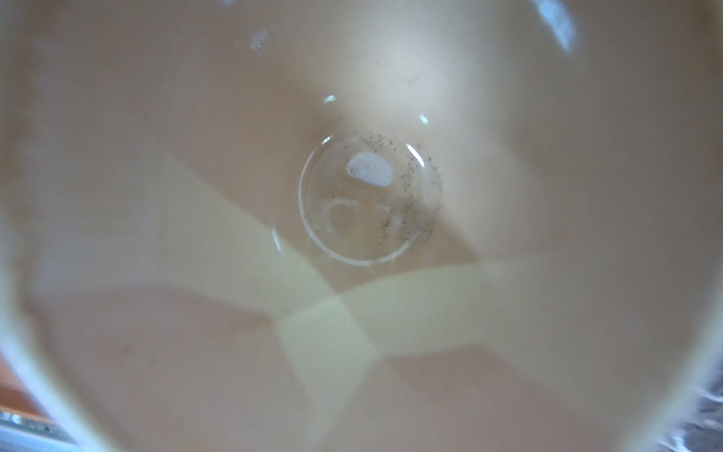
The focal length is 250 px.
How far does the camera sit from the surface at (340,418) in mm? Just the number. Answer: 65
How far off is the surface at (67,411) from whoever took this picture in mm? Just the number. Answer: 36
What's the camera's distance to the surface at (404,433) in mm? Just the number. Answer: 49
Calculate the distance from the surface at (400,432) to the surface at (87,404). Measure in mm. Just the number. Answer: 51
What's the depth to the surface at (87,404) in mm? Just the number. Answer: 37
please estimate depth for the surface at (400,432)
Measure in mm. Just the number. Answer: 49
